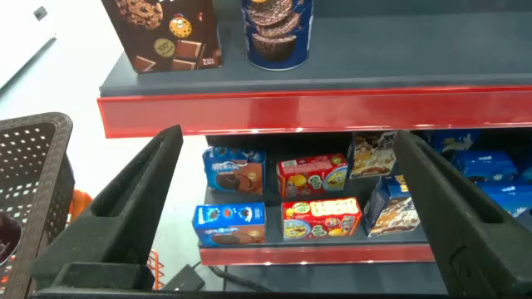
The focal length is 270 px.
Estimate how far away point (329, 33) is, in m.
0.298
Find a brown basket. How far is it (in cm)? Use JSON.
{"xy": [32, 174], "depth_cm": 32.6}
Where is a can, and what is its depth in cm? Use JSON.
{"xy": [278, 19], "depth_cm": 21.9}
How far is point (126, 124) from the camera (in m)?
0.250
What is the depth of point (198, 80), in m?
0.249
